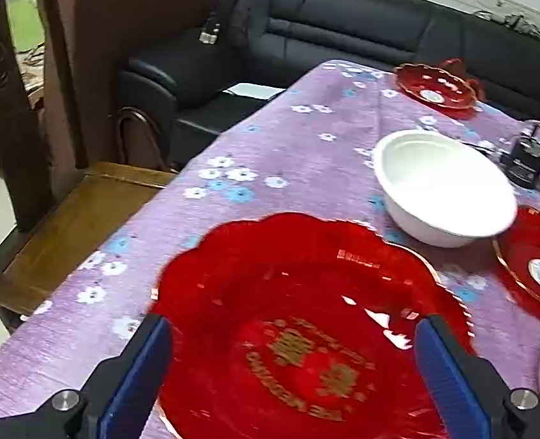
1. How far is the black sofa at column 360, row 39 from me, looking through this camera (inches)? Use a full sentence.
The black sofa at column 360, row 39 is at a depth of 55.7 in.
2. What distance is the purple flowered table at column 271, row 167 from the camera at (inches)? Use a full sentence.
The distance between the lens and the purple flowered table at column 271, row 167 is 16.1 in.
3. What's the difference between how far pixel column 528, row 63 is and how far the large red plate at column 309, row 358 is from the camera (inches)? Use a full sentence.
Pixel column 528, row 63 is farther from the camera than the large red plate at column 309, row 358 by 38.8 in.
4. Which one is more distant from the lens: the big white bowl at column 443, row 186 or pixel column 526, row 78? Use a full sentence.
Of the big white bowl at column 443, row 186 and pixel column 526, row 78, the more distant from the viewpoint is pixel column 526, row 78.
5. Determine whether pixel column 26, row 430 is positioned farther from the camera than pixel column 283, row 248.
No.
